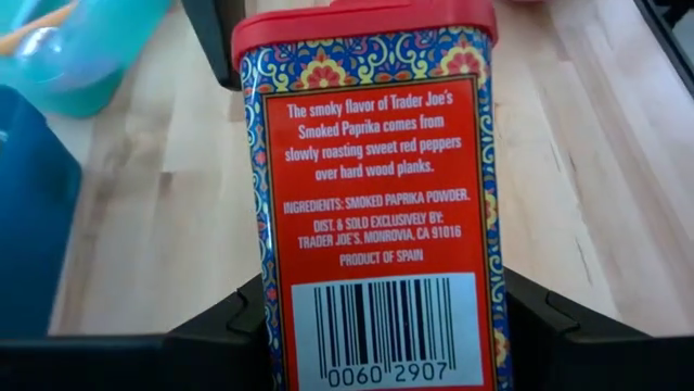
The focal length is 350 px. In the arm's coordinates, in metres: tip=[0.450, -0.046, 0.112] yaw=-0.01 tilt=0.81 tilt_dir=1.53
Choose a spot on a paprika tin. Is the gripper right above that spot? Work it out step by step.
Paprika tin: pixel (378, 185)
Where the gripper would land: (382, 260)
Offset right in the image ~ -0.007 m
Offset up in the image ~ -0.003 m
Image right, in the arm's axes = (cos(yaw), sin(yaw)) = (cos(-0.01), sin(-0.01)) = (1.000, -0.010)
Image up, in the arm's axes = (-sin(yaw), cos(yaw)) = (0.010, 1.000)
Move = offset right * image right + offset up * image up = -0.007 * (1.000, -0.010) + (-0.003) * (0.010, 1.000) = (-0.007, -0.003) m
New position = tip + move = (0.450, -0.046) + (-0.007, -0.003) = (0.443, -0.049) m
Distance to move = sqrt((-0.007)**2 + (-0.003)**2) = 0.008 m
Lined up (within 0.02 m)? 0.008 < 0.02, so yes
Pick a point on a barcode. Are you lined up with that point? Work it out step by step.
Barcode: pixel (387, 331)
Where the gripper would land: (382, 260)
Offset right in the image ~ -0.005 m
Offset up in the image ~ -0.026 m
Image right, in the arm's axes = (cos(yaw), sin(yaw)) = (cos(-0.01), sin(-0.01)) = (1.000, -0.010)
Image up, in the arm's axes = (-sin(yaw), cos(yaw)) = (0.010, 1.000)
Move = offset right * image right + offset up * image up = -0.005 * (1.000, -0.010) + (-0.026) * (0.010, 1.000) = (-0.005, -0.026) m
New position = tip + move = (0.450, -0.046) + (-0.005, -0.026) = (0.445, -0.072) m
Distance to move = sqrt((-0.005)**2 + (-0.026)**2) = 0.026 m
Lined up (within 0.02 m)? 0.026 >= 0.02, so no
